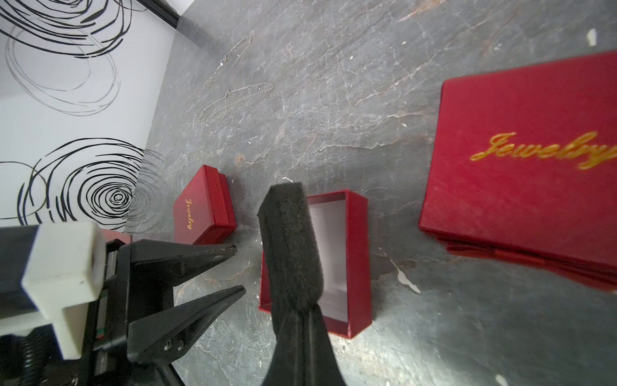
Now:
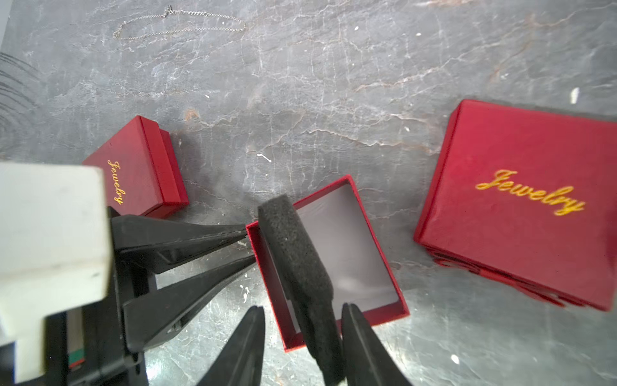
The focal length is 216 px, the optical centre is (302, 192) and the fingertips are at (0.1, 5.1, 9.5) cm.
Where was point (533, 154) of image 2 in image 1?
[533, 109]
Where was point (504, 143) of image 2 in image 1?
[495, 107]
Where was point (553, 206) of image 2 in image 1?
[574, 159]
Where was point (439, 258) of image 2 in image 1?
[449, 246]
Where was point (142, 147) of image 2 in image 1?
[204, 186]
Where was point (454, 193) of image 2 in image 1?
[448, 171]
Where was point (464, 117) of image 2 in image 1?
[447, 95]
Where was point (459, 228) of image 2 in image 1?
[458, 206]
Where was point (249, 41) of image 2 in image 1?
[276, 95]
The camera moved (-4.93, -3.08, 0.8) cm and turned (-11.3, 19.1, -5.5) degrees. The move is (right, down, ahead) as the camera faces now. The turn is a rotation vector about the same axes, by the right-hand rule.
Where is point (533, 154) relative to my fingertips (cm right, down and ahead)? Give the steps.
In image 1: (533, 109)
Lens distortion: small
With the camera's turn undone = (533, 109) rotated by (11.3, -19.1, 5.5) degrees = (433, 100)
Shift in x = 433 - 533 = -100 px
Pixels from centre = 433 - 302 = 131 px
Depth = (focal length · move right - pixels from centre · move ahead) / shift = (216 · (-4.93) - 131 · 0.8) / (-100) = (-1064.88 - 104.8) / (-100) = -1169.68 / (-100) = 11.7 cm
Right of the camera ≈ 12.6 cm
Down from the camera ≈ -1.9 cm
From the fingertips = (right, down, depth) - fingertips = (12.6, -1.9, 11.7) - (0.1, 5.1, 9.5) = (12.5, -7.0, 2.2) cm
Between the fingers? no
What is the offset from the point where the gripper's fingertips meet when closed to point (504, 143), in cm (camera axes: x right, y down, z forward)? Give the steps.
In image 1: (495, 107)
Lens distortion: small
With the camera's turn undone = (495, 107) rotated by (11.3, -19.1, 5.5) degrees = (409, 91)
Shift in x = 409 - 504 = -95 px
Pixels from centre = 409 - 302 = 107 px
Depth = (focal length · move right - pixels from centre · move ahead) / shift = (216 · (-4.93) - 107 · 0.8) / (-95) = (-1064.88 - 85.6) / (-95) = -1150.48 / (-95) = 12.1 cm
Right of the camera ≈ 11.4 cm
Down from the camera ≈ -2.6 cm
From the fingertips = (right, down, depth) - fingertips = (11.4, -2.6, 12.1) - (0.1, 5.1, 9.5) = (11.3, -7.7, 2.6) cm
Between the fingers? no
